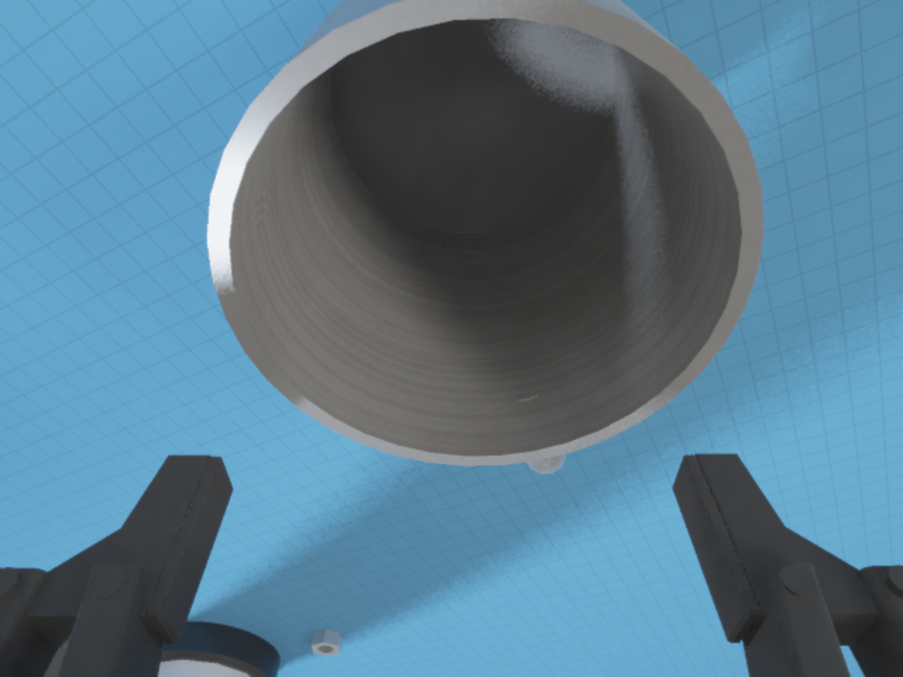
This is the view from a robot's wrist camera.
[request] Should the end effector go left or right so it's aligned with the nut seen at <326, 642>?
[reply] left
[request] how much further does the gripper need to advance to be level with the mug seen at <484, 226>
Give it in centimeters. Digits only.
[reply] 9.7
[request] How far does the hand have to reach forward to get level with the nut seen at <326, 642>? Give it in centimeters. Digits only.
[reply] 9.7
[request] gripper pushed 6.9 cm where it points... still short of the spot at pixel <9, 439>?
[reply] yes
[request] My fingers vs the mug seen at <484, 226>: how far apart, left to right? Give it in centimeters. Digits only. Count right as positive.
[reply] +1.0
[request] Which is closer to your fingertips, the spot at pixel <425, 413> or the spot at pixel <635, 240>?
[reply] spot at pixel <425, 413>
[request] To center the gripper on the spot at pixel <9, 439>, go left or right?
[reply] left
